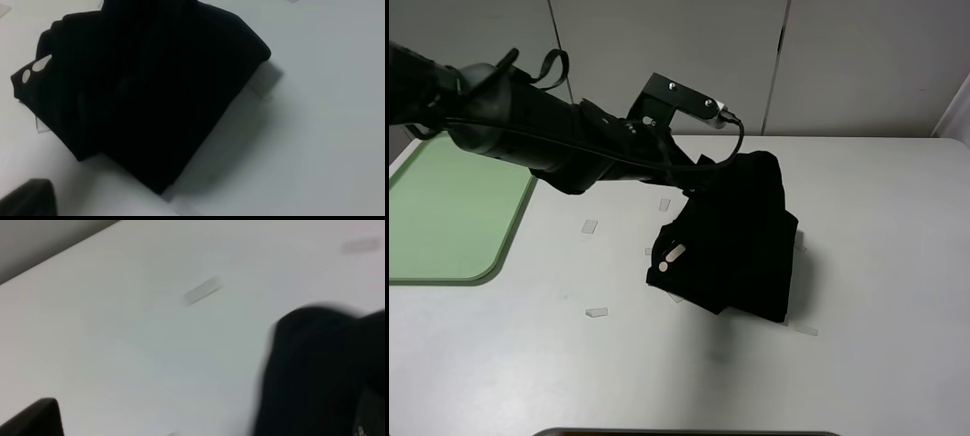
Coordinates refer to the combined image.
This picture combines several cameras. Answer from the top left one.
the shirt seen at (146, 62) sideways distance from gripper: Left 8 cm.
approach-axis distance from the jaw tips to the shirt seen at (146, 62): 33 cm.
